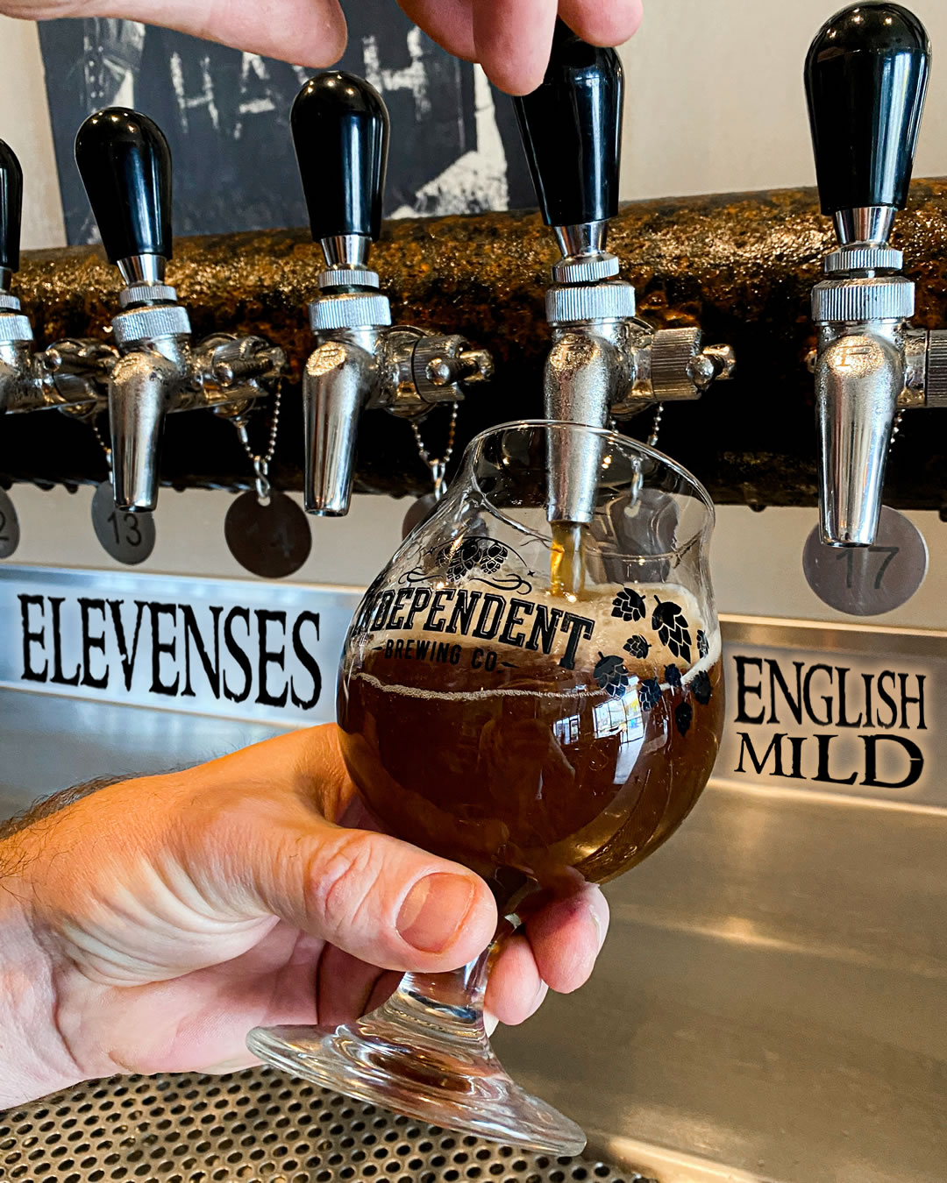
width of the numbered metal tag @ 868,568 (centimetres) = 4.0
true width of the tulip beer glass (centimetres) = 9.4
width of the amber beer (centimetres) = 9.2
